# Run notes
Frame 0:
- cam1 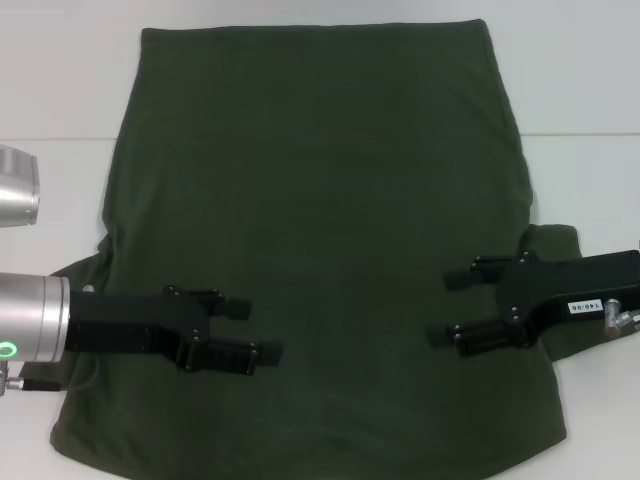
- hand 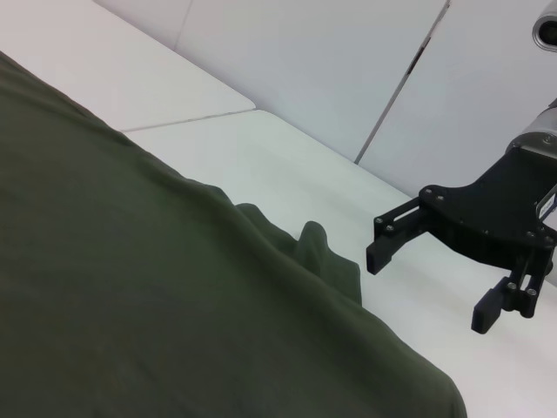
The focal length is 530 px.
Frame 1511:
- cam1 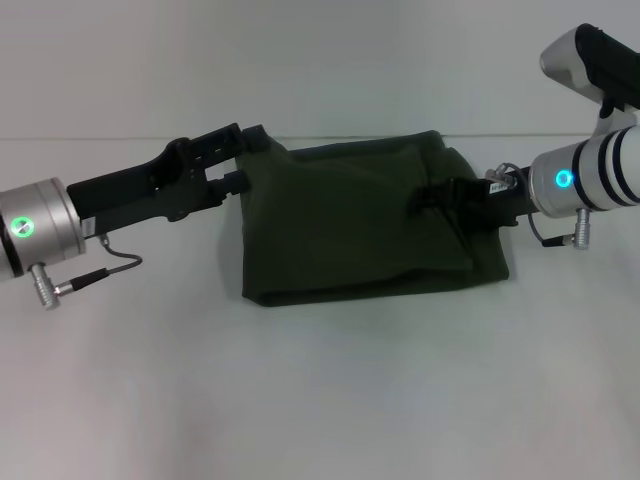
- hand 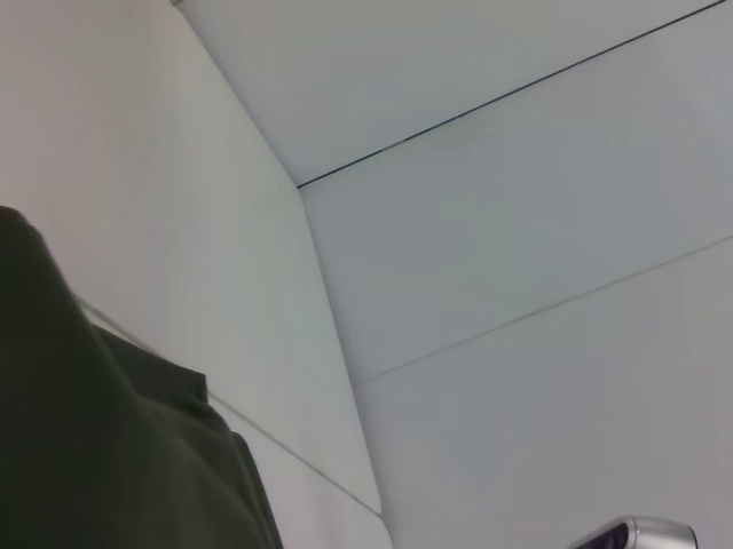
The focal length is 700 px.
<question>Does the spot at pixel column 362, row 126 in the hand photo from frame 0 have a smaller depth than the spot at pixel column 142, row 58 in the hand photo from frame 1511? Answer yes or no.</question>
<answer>no</answer>
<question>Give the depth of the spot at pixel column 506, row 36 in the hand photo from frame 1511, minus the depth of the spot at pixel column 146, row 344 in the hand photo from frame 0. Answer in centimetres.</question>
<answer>71 cm</answer>
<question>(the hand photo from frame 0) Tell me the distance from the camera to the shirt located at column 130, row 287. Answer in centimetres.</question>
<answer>37 cm</answer>
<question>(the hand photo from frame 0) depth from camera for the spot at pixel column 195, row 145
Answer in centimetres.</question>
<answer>63 cm</answer>
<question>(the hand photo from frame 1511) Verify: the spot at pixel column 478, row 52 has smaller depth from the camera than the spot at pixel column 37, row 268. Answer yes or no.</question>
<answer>no</answer>
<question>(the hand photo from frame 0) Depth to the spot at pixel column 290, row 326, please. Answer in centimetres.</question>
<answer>41 cm</answer>
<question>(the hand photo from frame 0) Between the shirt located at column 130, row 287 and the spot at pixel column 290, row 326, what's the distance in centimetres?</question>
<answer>12 cm</answer>
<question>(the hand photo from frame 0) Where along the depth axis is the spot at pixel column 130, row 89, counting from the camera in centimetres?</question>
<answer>69 cm</answer>
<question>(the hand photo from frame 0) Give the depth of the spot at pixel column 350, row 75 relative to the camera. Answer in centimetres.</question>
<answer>83 cm</answer>
